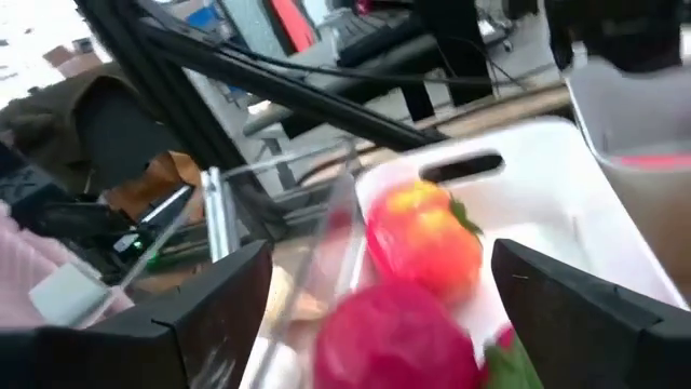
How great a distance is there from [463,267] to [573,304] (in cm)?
13.1

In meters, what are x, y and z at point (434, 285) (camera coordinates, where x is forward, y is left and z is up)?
(0.199, -0.047, -0.051)

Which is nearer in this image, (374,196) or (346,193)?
(346,193)

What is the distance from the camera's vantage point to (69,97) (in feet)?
2.80

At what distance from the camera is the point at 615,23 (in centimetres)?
24.6

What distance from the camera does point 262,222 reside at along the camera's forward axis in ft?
1.18

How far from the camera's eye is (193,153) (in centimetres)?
30.4

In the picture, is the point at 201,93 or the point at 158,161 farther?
the point at 158,161

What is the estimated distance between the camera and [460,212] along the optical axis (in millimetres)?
216

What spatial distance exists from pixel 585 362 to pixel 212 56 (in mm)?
269

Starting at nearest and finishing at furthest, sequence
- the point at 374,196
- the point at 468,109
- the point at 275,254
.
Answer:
the point at 374,196
the point at 275,254
the point at 468,109

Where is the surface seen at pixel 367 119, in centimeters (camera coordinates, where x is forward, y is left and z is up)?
(28.1, -1.2, 6.2)

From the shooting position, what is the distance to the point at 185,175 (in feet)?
3.00

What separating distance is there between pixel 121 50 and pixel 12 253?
122.7 centimetres

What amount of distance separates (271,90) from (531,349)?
236 mm

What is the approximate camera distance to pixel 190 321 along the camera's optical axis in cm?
6.3

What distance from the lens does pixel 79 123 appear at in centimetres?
86.6
